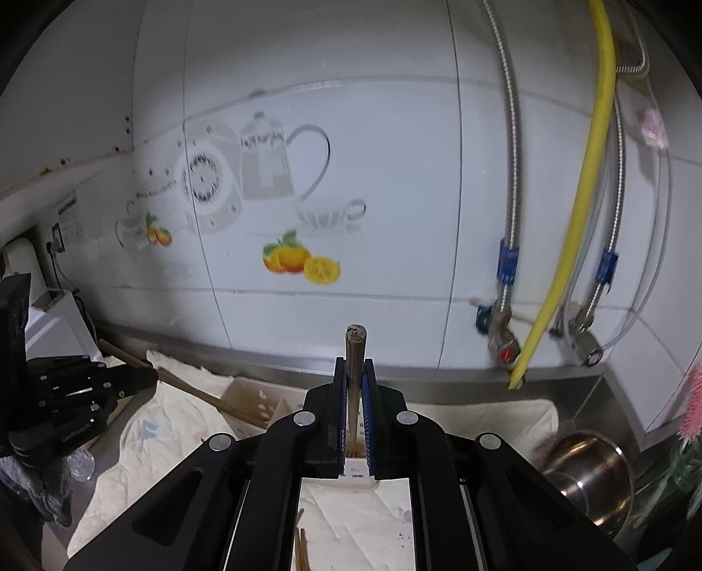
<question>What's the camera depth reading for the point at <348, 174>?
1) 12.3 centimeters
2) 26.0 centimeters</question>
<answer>2) 26.0 centimeters</answer>
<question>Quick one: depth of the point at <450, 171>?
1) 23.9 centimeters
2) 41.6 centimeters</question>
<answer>1) 23.9 centimeters</answer>
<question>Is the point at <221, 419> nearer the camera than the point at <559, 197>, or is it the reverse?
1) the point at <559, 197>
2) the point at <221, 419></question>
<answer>1) the point at <559, 197></answer>
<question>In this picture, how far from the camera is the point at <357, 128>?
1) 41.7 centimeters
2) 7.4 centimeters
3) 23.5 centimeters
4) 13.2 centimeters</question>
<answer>3) 23.5 centimeters</answer>
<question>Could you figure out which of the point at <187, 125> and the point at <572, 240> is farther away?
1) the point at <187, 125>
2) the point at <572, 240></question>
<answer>1) the point at <187, 125></answer>
